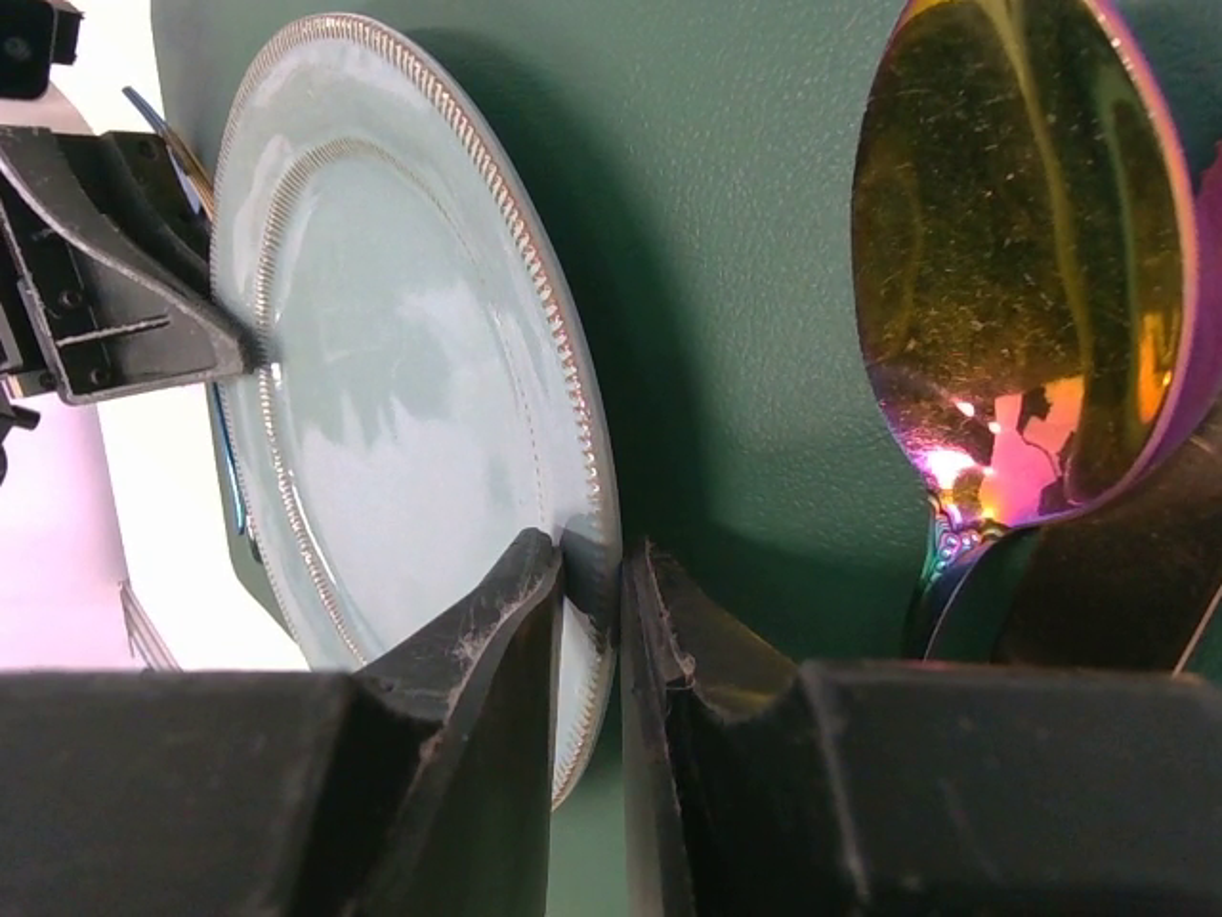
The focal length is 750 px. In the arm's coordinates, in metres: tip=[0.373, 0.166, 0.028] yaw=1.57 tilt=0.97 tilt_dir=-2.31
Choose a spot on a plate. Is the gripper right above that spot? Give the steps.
Plate: at (417, 421)
Spot straight below the gripper: (650, 526)
Error right in the picture ≈ -0.086 m
Error up in the picture ≈ 0.009 m
Picture right, in the arm's axes = (cos(yaw), sin(yaw)) = (cos(1.57), sin(1.57)) = (0.001, 1.000)
Picture up, in the arm's axes = (-sin(yaw), cos(yaw)) = (-1.000, 0.001)
Move = error right × picture right + error up × picture up = -0.086 × (0.001, 1.000) + 0.009 × (-1.000, 0.001) = (-0.009, -0.086) m
Goal = tip + move = (0.373, 0.166) + (-0.009, -0.086) = (0.364, 0.080) m
Distance to move = √((-0.009)² + (-0.086)²) = 0.086 m
Lined up (within 0.02 m)? 0.086 ≥ 0.02, so no
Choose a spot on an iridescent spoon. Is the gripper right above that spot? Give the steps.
Iridescent spoon: at (982, 186)
Spot straight below the gripper: (650, 526)
Error right in the picture ≈ 0.065 m
Error up in the picture ≈ 0.065 m
Picture right, in the arm's axes = (cos(yaw), sin(yaw)) = (cos(1.57), sin(1.57)) = (0.001, 1.000)
Picture up, in the arm's axes = (-sin(yaw), cos(yaw)) = (-1.000, 0.001)
Move = error right × picture right + error up × picture up = 0.065 × (0.001, 1.000) + 0.065 × (-1.000, 0.001) = (-0.065, 0.065) m
Goal = tip + move = (0.373, 0.166) + (-0.065, 0.065) = (0.308, 0.231) m
Distance to move = √((-0.065)² + 0.065²) = 0.092 m
Lined up (within 0.02 m)? 0.092 ≥ 0.02, so no
